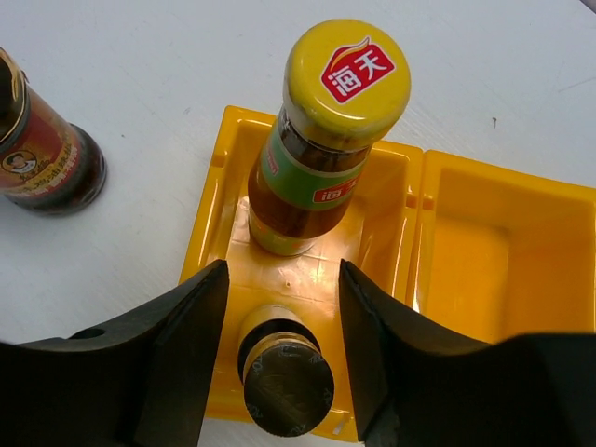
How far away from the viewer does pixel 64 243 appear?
0.256m

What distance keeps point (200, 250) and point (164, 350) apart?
0.361 ft

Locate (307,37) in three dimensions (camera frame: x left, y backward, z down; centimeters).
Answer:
(-0.2, -9.2, -4.8)

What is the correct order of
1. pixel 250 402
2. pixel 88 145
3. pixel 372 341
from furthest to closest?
pixel 88 145, pixel 250 402, pixel 372 341

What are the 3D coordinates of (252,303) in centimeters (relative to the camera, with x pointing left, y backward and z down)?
(3.2, -26.0, 5.3)

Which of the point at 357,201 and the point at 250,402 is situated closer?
the point at 250,402

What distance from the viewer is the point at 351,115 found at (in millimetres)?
88

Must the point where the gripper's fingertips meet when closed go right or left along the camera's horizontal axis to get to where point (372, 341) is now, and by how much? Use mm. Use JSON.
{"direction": "right", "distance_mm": 24}

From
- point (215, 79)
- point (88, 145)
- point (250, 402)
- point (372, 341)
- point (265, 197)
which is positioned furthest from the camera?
point (215, 79)

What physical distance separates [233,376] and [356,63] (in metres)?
0.193

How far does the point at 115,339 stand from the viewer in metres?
0.071

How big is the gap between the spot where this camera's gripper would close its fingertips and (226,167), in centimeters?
7.9

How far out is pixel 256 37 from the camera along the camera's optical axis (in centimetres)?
30.4

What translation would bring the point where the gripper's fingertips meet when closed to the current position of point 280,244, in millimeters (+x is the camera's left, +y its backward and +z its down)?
(4, -65, -8)

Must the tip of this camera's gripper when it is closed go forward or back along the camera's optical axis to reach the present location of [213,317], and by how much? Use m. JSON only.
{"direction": "back", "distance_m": 0.019}

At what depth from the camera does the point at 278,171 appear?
0.133 metres

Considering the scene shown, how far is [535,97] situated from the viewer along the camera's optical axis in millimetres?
324

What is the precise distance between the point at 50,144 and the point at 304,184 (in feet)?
0.515

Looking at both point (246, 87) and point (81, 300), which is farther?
point (246, 87)

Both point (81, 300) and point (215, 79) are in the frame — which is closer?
point (81, 300)

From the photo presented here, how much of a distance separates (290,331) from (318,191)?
58 mm

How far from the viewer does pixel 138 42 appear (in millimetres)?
292

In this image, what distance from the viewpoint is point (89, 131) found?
27.4 centimetres

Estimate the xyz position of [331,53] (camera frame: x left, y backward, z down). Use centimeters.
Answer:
(-0.8, -9.1, -4.4)

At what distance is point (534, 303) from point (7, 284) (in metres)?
0.364

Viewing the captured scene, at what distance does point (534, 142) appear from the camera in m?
0.315

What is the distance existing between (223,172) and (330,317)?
0.432 ft
